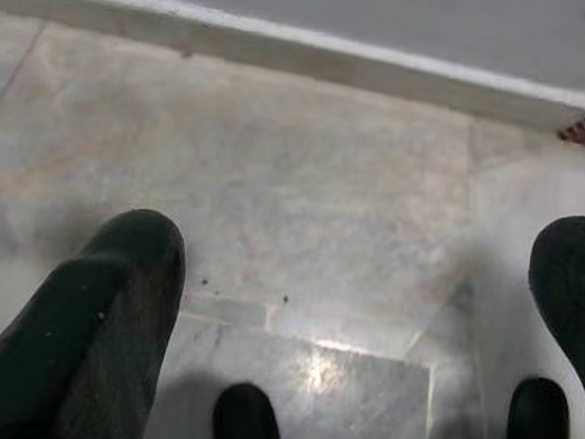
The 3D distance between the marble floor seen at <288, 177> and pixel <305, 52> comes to 0.153 meters.
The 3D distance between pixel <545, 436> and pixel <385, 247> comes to 0.278 meters.
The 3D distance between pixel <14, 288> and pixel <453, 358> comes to 0.514 meters.
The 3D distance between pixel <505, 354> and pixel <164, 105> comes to 0.519 meters.
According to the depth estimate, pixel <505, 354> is 0.707 meters from the camera.
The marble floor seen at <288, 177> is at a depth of 0.725 meters.
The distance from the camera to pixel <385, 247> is 0.719 meters.
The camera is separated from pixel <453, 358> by 0.700 meters.
